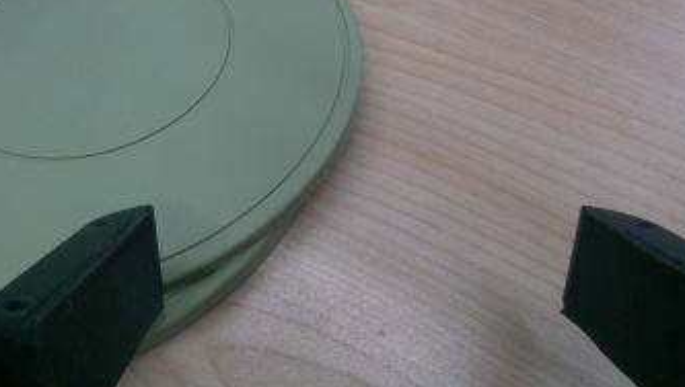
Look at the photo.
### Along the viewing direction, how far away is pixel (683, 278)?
It's about 6.3 cm away.

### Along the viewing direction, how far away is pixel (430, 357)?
It's about 10.6 cm away.

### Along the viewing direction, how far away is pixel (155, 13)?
It's about 13.2 cm away.

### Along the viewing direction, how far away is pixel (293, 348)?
It's about 10.5 cm away.

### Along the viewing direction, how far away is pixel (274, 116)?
It's about 12.0 cm away.

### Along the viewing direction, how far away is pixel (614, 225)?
It's about 7.5 cm away.

